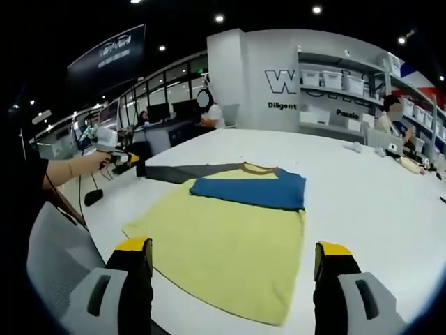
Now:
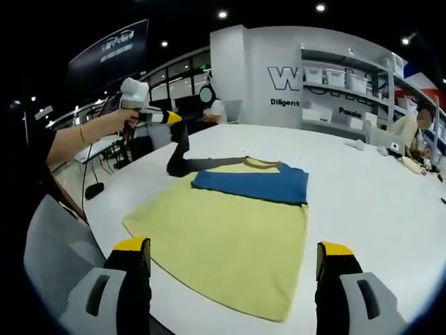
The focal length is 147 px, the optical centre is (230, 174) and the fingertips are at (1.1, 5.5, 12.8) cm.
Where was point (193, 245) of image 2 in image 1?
[192, 251]
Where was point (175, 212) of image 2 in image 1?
[174, 219]
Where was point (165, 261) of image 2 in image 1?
[165, 268]
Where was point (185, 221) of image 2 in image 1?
[184, 228]
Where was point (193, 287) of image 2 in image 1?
[193, 293]
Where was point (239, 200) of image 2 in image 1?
[237, 206]
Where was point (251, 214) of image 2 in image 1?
[249, 220]
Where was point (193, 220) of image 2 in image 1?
[192, 226]
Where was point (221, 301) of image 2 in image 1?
[221, 306]
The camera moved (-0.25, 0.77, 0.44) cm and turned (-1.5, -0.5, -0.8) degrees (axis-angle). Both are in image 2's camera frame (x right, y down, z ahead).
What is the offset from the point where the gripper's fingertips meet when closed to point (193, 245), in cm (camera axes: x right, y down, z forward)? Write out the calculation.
Match in image 1: (192, 251)
Lens distortion: too large to triangulate
Depth by eye ≈ 22.8 cm
Right of the camera ≈ -6.5 cm
Down from the camera ≈ 12.2 cm
Offset = (right, down, depth) − fingertips = (-6.5, 12.2, 22.8) − (1.1, 5.5, 12.8) = (-7.6, 6.7, 10.0) cm
Between the fingers? no
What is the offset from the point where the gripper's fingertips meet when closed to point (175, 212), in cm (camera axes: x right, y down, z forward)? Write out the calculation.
Match in image 1: (174, 219)
Lens distortion: small
Without the rotation = (174, 219) rotated by (1.5, 0.5, 0.8) degrees = (175, 214)
Parallax in y = 214 − 212 = 2 px, too small to triangulate
Depth by eye ≈ 30.2 cm
Right of the camera ≈ -12.3 cm
Down from the camera ≈ 8.4 cm
Offset = (right, down, depth) − fingertips = (-12.3, 8.4, 30.2) − (1.1, 5.5, 12.8) = (-13.4, 2.9, 17.4) cm
Between the fingers? no
